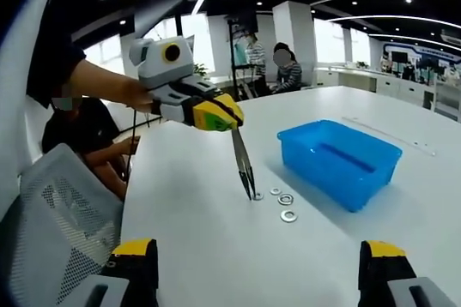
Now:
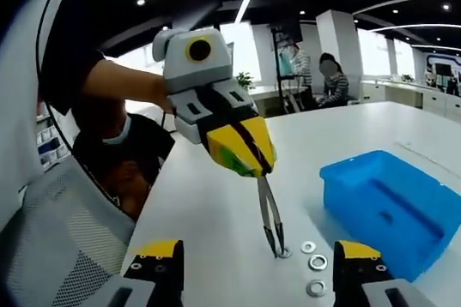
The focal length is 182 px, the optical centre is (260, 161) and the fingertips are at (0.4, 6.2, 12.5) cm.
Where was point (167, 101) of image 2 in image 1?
[148, 96]
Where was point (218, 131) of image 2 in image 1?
[200, 105]
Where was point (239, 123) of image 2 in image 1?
[214, 99]
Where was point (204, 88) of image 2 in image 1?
[176, 83]
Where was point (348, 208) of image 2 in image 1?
[302, 159]
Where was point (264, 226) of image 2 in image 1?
[239, 171]
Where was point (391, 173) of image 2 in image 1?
[336, 137]
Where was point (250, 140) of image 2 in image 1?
[224, 107]
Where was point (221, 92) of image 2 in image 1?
[190, 83]
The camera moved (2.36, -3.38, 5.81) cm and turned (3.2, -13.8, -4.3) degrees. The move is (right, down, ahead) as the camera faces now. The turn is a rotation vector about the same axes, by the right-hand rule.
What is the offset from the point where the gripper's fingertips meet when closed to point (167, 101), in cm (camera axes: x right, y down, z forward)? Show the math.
In image 1: (148, 96)
Lens distortion: too large to triangulate
Depth ≈ 16.6 cm
Right of the camera ≈ -9.7 cm
Down from the camera ≈ -6.3 cm
Offset = (right, down, depth) - fingertips = (-9.7, -6.3, 16.6) - (0.4, 6.2, 12.5) = (-10.1, -12.5, 4.1) cm
If I closed now, would that point be between the fingertips? no
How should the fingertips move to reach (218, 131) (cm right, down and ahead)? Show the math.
In image 1: (200, 105)
Lens distortion: too large to triangulate
Depth ≈ 13.1 cm
Right of the camera = (x - centre x) × depth / focal length = (218 - 260) × 13.1 / 182 = -3.0 cm
Down from the camera = (y - centre y) × depth / focal length = (131 - 161) × 13.1 / 182 = -2.2 cm
Offset = (right, down, depth) - fingertips = (-3.0, -2.2, 13.1) - (0.4, 6.2, 12.5) = (-3.4, -8.4, 0.6) cm
If I closed now, would that point be between the fingertips? no
